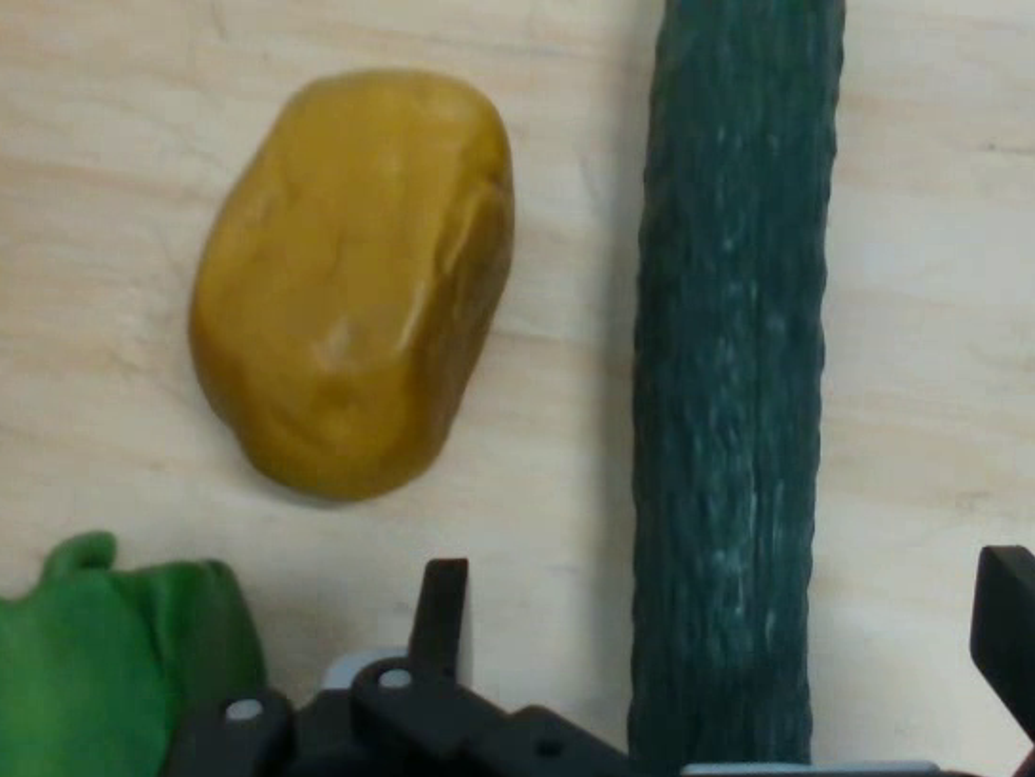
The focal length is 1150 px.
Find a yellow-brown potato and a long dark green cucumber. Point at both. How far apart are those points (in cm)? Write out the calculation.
Yellow-brown potato: pixel (348, 284), depth ≈ 22.3 cm
Long dark green cucumber: pixel (730, 380), depth ≈ 22.5 cm
Difference in the image plane ≈ 7.7 cm
Depth difference = 22.5 - 22.3 = 0.2 cm
Straight-line distance = √(difference in the image plane² + depth difference²) = √(7.7² + 0.2²) = 7.7 cm
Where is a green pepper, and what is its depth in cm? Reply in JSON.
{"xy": [56, 724], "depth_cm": 19.4}
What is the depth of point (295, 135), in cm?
23.3
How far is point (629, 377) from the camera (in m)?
0.27
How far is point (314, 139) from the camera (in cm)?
23.2
